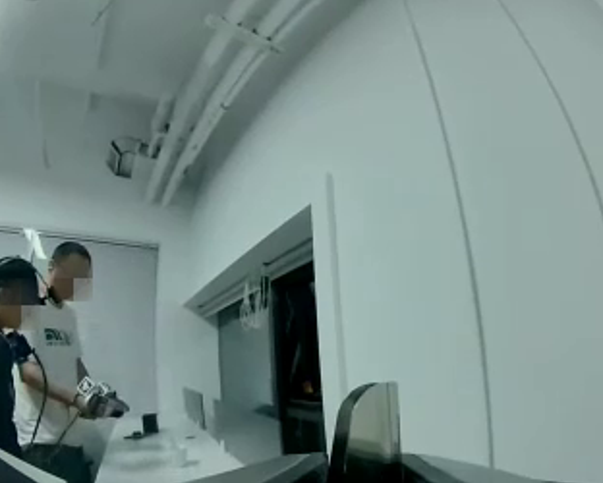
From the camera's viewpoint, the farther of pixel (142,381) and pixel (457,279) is pixel (142,381).
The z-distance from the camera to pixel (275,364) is 1.7 m.
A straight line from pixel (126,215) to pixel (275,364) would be 2.2 m long.
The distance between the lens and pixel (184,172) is 2.6 m.
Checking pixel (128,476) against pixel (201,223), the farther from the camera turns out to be pixel (201,223).
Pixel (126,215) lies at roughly 2.8 m from the camera.
